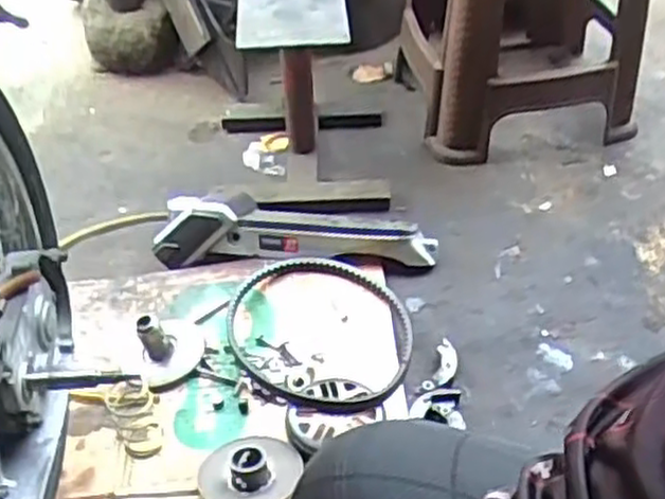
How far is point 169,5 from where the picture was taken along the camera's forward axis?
1.584 m

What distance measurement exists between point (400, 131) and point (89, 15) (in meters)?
0.802

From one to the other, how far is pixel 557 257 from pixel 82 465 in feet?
2.319

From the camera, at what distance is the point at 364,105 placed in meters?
1.424

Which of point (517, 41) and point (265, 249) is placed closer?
point (265, 249)

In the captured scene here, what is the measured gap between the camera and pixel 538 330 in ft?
3.502

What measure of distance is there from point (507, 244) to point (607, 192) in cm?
20.1

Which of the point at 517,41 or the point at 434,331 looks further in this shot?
the point at 517,41

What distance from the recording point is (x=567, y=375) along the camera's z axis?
1014 millimetres

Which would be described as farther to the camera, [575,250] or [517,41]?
[517,41]

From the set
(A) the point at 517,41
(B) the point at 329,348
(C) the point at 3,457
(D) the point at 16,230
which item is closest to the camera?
(C) the point at 3,457

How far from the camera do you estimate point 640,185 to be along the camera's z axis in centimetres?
126.8

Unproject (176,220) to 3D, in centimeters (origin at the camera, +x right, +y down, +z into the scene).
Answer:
(-23.5, -4.1, 120.1)

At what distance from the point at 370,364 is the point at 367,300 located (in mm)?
123

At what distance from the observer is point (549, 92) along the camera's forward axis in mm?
1250

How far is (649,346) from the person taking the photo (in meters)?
1.039

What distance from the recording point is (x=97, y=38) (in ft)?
5.578

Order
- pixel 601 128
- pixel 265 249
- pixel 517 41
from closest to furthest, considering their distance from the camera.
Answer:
pixel 265 249, pixel 601 128, pixel 517 41

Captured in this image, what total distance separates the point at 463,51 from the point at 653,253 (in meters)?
0.408

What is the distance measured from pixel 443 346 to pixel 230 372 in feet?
0.911

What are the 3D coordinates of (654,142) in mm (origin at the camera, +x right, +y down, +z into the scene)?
(530, -173, 1343)

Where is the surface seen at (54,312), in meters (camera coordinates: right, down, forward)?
(-0.273, 0.062, 0.774)

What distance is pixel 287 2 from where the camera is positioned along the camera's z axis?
47.15 inches
